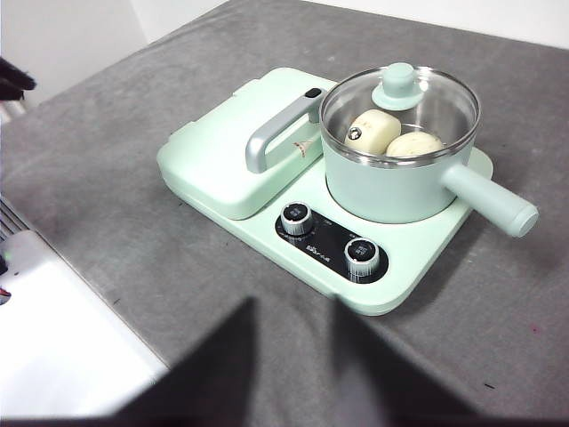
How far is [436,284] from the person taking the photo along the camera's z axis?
430 mm

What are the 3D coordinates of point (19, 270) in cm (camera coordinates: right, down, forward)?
(-35.4, 7.6, 52.3)

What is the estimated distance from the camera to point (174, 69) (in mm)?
836

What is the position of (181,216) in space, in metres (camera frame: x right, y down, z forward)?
(-0.150, 0.006, 0.548)

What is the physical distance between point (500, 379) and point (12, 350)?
50.5 centimetres

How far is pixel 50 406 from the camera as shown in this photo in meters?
0.399

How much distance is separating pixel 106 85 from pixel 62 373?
609 mm

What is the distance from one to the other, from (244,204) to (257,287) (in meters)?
0.098

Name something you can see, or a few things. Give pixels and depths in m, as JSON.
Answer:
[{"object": "grey table", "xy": [116, 179], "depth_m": 0.622}, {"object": "lidded steamer", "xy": [401, 169], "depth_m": 0.364}]

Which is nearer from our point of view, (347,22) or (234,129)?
(234,129)

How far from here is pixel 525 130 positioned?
568mm

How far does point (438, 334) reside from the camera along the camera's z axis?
1.294 ft

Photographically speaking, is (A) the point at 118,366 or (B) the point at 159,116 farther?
(B) the point at 159,116

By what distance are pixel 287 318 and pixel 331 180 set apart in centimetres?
15.5

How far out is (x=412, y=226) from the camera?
0.418m

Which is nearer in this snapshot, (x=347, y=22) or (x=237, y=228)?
(x=237, y=228)

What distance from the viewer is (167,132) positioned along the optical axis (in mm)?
690

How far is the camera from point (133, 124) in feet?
2.360
